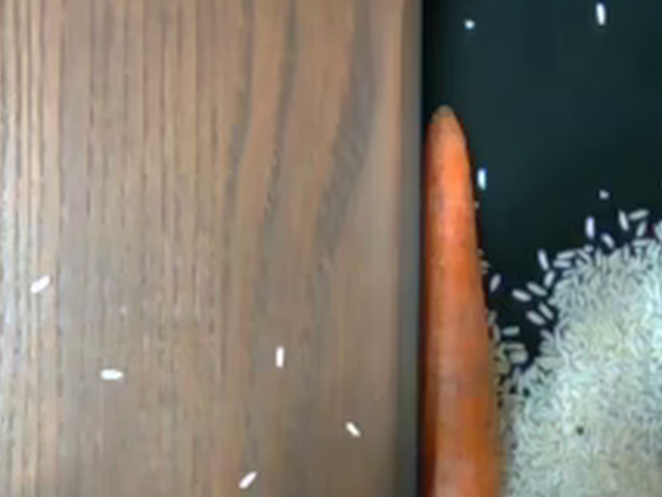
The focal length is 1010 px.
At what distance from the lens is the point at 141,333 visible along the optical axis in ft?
1.026

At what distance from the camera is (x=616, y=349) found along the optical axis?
343mm

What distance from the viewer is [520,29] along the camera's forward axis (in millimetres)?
336

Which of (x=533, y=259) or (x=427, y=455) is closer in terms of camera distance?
(x=427, y=455)

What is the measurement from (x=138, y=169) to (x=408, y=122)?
0.087 metres

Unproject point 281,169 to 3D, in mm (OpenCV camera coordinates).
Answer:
(-16, -24, 322)

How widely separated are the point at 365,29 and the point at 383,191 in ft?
0.168

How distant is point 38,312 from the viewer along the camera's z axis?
0.306 m

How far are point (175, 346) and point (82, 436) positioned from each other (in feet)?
0.131

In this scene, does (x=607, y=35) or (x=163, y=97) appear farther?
(x=607, y=35)

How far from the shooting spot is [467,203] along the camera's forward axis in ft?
1.039

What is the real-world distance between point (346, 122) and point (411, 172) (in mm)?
26

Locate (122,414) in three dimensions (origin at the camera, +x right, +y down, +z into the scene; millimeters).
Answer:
(-65, 52, 311)

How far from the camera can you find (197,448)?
12.45 inches

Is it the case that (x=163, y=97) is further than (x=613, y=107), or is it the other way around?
(x=613, y=107)

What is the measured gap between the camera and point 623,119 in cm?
34.4

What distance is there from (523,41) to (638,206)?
6.8cm

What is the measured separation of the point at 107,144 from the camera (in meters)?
0.311

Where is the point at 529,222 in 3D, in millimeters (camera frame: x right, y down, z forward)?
(65, -8, 336)

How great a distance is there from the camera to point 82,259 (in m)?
0.309

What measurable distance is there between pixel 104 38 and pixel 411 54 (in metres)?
0.097
